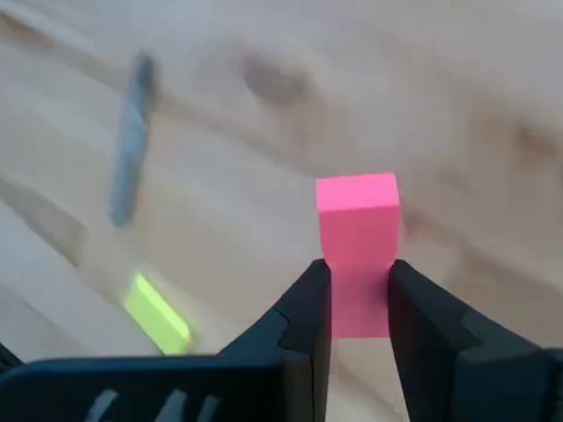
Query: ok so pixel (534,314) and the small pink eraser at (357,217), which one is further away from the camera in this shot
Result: Ranking pixel (534,314) and the small pink eraser at (357,217) by depth, the farther comes out as pixel (534,314).
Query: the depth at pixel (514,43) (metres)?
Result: In camera coordinates, pixel (514,43) has a depth of 0.118 m.
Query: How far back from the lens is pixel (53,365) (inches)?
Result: The distance from the camera to pixel (53,365) is 1.5 in.
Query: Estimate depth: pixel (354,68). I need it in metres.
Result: Pixel (354,68) sits 0.145 m from the camera.
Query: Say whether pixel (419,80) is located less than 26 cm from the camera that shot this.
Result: yes
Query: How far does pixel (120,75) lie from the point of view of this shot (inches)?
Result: From where the picture was taken, pixel (120,75) is about 8.0 in away.
